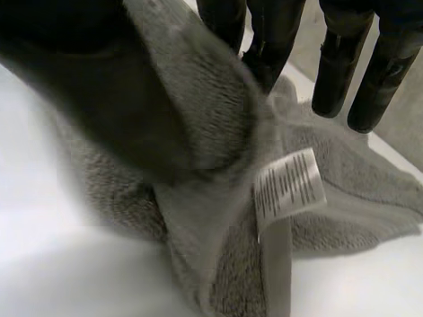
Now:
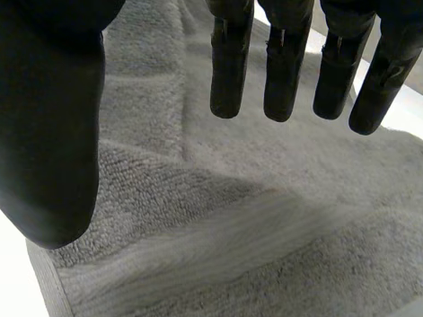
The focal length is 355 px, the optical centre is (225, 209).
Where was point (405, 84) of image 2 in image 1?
hidden
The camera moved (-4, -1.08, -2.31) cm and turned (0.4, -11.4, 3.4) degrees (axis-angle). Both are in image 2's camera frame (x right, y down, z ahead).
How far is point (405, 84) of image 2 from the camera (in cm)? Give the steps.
In image 1: hidden, so can't triangulate
Depth ≈ 69.2 cm
